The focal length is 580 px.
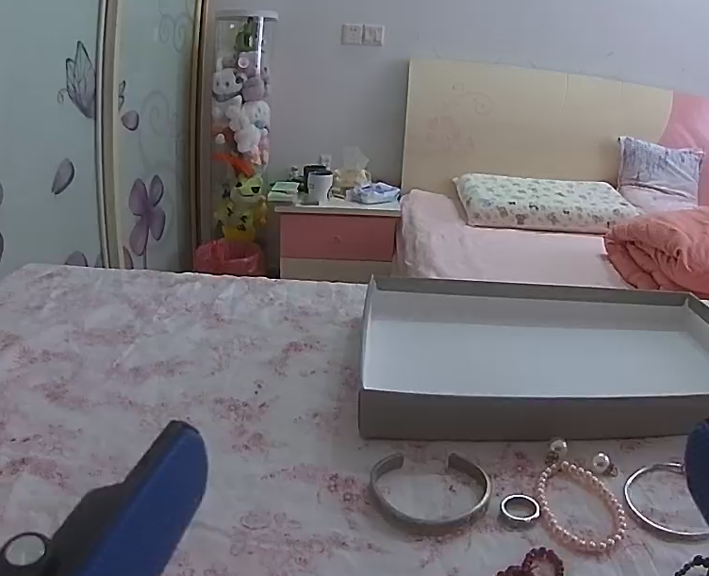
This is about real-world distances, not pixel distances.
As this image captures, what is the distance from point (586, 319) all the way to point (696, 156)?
7.220 ft

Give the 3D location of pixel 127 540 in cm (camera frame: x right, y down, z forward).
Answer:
(-3.7, 3.9, 8.0)

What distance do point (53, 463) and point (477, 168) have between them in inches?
87.47

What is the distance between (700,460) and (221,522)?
0.25 m

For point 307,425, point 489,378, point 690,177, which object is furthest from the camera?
point 690,177

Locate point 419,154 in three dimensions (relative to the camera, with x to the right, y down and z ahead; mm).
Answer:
(258, -548, 2320)

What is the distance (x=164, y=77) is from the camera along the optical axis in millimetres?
1933

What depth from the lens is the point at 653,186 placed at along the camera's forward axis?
2183 mm

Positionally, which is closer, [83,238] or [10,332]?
[10,332]

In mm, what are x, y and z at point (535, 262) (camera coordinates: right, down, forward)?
(531, -74, 1652)

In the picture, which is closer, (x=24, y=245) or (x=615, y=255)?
(x=24, y=245)

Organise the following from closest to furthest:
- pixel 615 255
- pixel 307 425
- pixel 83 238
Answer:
1. pixel 307 425
2. pixel 83 238
3. pixel 615 255

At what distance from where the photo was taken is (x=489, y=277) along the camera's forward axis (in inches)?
60.53

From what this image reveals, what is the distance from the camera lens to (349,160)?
89.54 inches

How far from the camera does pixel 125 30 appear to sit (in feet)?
5.05

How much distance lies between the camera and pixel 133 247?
71.50 inches

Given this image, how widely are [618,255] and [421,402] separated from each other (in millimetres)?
1520

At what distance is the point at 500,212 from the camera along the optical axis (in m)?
1.96

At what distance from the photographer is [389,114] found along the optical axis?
235.5 cm

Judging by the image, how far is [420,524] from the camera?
0.28 meters

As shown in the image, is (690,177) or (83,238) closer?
(83,238)

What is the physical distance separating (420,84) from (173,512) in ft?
7.65

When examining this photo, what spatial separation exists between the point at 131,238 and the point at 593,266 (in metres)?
1.47
